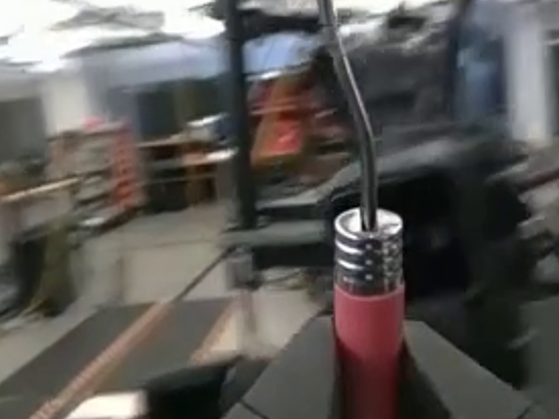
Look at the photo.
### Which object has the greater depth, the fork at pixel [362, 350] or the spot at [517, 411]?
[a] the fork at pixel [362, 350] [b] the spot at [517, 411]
a

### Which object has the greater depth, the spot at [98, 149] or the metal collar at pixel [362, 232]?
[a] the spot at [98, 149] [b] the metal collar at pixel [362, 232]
a

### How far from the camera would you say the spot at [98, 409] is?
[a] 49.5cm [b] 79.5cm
b

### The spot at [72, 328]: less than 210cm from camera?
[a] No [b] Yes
a

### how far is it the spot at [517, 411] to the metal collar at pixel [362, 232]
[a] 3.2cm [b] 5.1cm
a

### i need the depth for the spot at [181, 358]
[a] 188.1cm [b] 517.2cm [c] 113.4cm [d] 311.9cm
d

